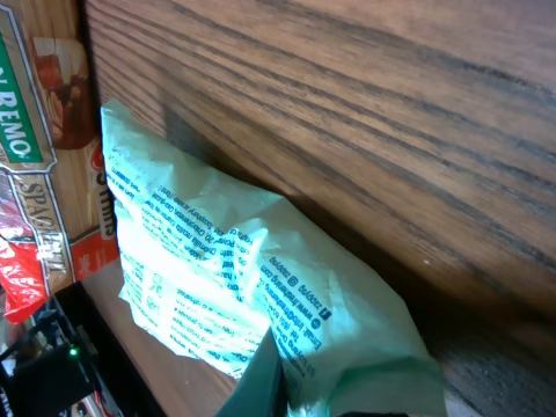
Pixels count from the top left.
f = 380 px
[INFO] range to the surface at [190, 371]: 23.5 centimetres
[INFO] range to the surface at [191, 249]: 10.3 centimetres
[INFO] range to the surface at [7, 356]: 39.3 centimetres
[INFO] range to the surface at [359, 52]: 7.0 centimetres
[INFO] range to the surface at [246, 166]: 11.1 centimetres
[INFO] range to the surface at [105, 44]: 16.0 centimetres
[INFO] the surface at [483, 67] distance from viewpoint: 5.4 centimetres
